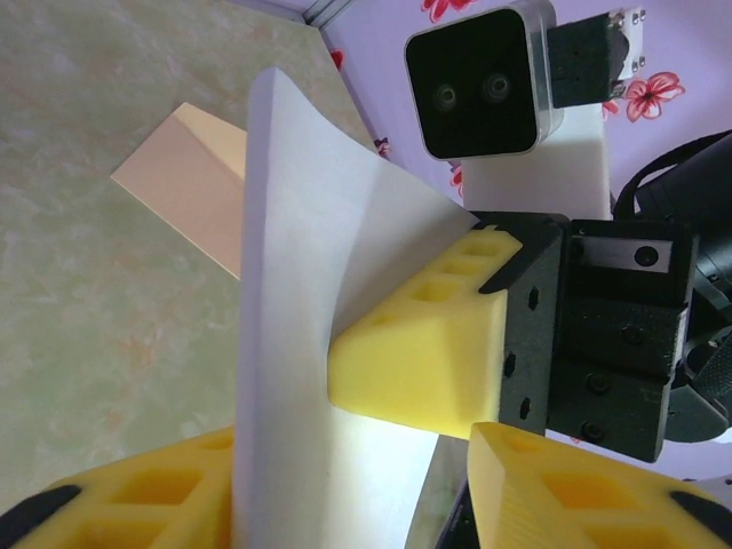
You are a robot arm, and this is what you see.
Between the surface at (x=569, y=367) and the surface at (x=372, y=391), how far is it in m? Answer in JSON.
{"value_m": 0.072}
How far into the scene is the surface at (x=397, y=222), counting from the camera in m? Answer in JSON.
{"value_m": 0.105}
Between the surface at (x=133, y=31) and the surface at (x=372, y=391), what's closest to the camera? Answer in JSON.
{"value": "surface at (x=372, y=391)"}
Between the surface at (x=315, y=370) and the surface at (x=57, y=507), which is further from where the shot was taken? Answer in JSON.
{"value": "surface at (x=315, y=370)"}
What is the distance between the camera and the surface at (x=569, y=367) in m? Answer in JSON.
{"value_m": 0.134}
